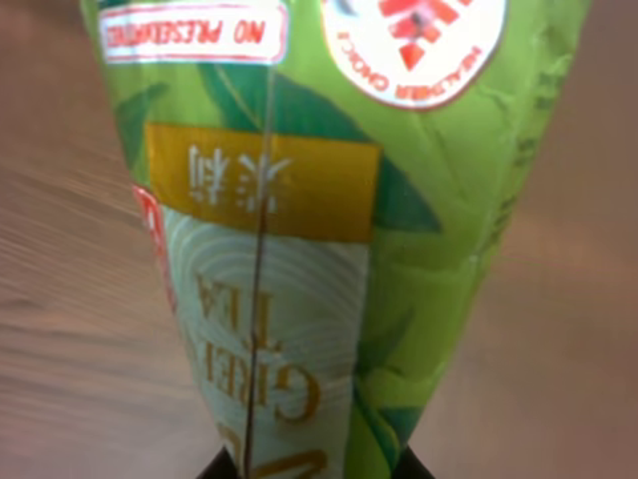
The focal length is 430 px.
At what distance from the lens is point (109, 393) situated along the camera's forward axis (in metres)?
0.308

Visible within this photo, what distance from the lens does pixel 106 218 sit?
1.172 feet

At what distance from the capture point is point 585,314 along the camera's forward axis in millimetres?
392

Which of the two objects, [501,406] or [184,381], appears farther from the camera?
[501,406]

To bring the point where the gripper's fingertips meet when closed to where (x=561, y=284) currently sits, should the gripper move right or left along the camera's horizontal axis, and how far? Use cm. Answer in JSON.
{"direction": "right", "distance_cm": 22.7}

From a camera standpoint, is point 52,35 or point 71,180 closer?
point 71,180

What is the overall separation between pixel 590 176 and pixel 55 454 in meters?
0.529

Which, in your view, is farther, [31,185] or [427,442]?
[31,185]

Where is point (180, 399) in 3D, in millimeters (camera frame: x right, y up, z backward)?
(-101, -117, -314)

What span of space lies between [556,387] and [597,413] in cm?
3.9

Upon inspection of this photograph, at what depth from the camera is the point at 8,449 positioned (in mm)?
286

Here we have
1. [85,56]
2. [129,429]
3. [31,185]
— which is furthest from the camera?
[85,56]

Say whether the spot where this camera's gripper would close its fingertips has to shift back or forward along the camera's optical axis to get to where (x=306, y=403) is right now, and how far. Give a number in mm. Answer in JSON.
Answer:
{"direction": "back", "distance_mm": 32}

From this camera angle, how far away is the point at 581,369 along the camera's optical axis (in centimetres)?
37.2

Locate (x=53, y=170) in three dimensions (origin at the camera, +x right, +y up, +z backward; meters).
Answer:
(-0.228, 0.059, -0.366)

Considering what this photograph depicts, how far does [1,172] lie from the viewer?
0.358 metres

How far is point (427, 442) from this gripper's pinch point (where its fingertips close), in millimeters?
276

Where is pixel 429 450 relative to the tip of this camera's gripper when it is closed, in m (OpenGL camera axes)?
(0.085, -0.126, -0.233)

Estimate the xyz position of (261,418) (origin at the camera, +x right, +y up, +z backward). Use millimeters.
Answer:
(-9, -27, -64)

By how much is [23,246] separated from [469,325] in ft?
1.220

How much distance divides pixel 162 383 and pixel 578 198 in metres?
0.425

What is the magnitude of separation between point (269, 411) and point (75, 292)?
0.323 metres

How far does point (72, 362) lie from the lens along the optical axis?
1.023ft

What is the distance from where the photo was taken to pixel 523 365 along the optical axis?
0.365m

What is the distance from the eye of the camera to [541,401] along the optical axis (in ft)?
1.166

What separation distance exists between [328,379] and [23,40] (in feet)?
1.642

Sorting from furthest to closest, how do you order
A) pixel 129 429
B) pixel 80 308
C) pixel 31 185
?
pixel 31 185 → pixel 80 308 → pixel 129 429
